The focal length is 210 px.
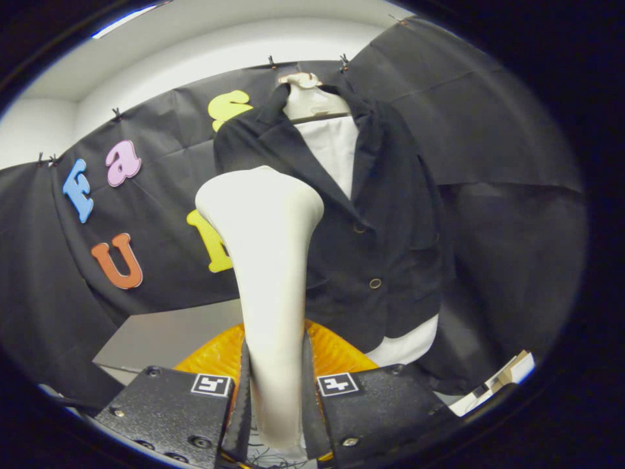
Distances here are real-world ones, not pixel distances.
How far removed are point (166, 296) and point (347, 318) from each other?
87.5 centimetres

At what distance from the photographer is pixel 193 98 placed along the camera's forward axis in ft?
2.08

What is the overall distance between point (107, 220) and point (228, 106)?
2.774 feet

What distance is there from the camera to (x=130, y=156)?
610 mm

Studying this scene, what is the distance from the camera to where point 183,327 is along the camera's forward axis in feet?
1.47

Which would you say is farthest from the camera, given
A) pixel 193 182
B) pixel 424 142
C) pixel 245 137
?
pixel 193 182

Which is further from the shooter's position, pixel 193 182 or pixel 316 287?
pixel 193 182

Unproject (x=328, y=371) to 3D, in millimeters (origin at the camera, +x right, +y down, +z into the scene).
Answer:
(11, 72, 77)

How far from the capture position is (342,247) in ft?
1.22

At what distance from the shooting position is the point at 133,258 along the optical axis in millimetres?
709

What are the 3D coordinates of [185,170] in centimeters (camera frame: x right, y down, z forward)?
(-51.4, -31.3, 71.3)

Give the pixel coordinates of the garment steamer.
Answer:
(264, 260)

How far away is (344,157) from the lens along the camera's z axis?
1.214ft

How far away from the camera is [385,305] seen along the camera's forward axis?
0.40 meters

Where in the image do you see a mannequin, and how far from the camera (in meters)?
[313,98], 0.356 meters

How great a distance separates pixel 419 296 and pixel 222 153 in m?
0.54

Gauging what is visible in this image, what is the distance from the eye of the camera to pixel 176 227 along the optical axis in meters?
0.75

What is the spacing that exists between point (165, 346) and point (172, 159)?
0.81 m

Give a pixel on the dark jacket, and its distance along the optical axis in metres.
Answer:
(378, 228), 0.381 metres

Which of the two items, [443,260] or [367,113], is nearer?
[367,113]
